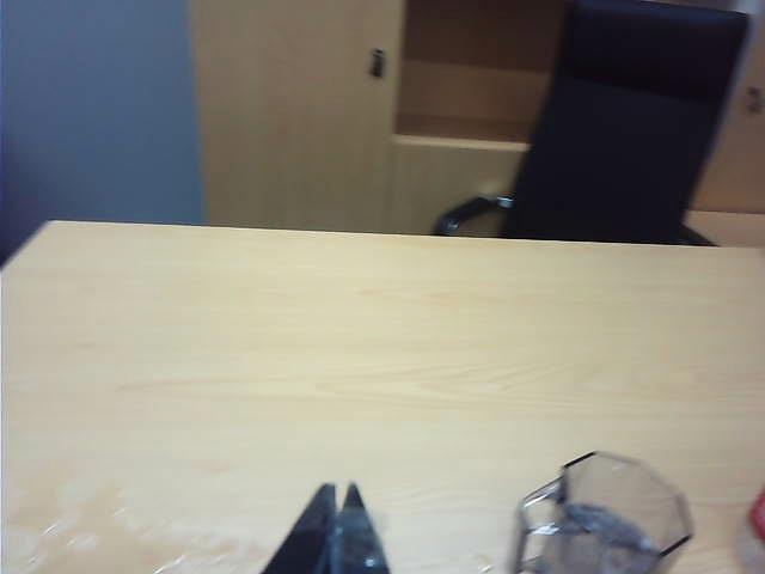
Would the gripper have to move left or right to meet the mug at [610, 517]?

right

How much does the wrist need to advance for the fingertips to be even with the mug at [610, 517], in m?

approx. 0.175 metres

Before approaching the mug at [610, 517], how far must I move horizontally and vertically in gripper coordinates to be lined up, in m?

right 0.149 metres; down 0.222 metres

